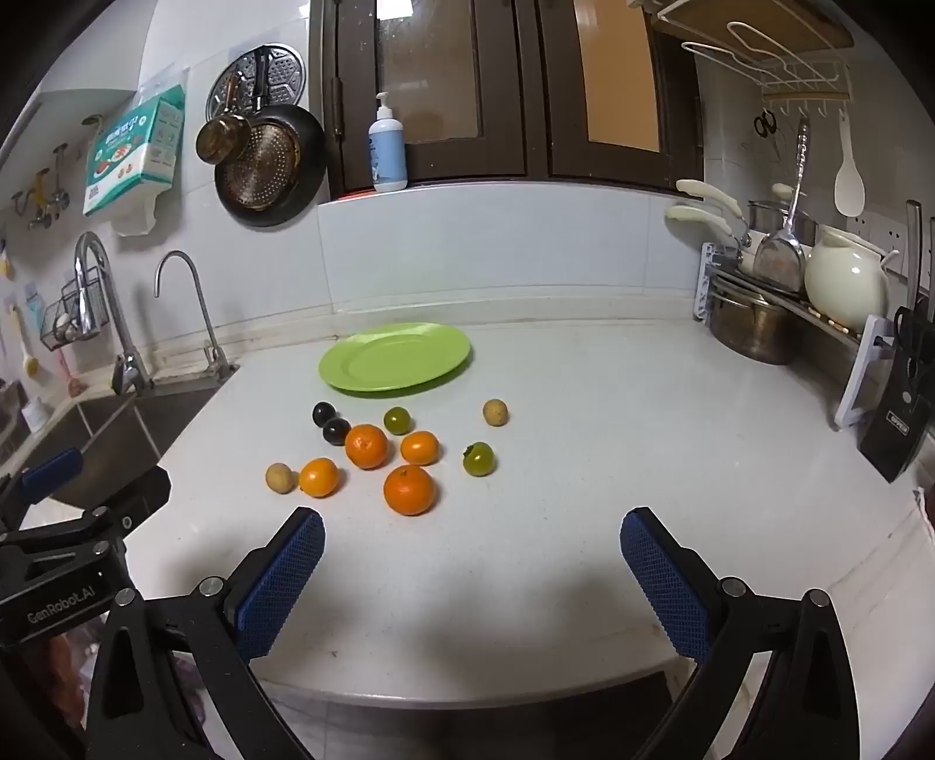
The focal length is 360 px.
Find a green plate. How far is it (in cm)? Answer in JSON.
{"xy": [391, 357], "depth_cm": 51.8}
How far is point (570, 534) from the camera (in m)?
0.249
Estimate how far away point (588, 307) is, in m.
0.613
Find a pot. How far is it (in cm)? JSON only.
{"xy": [761, 331], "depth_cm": 44.6}
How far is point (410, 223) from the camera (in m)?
0.535
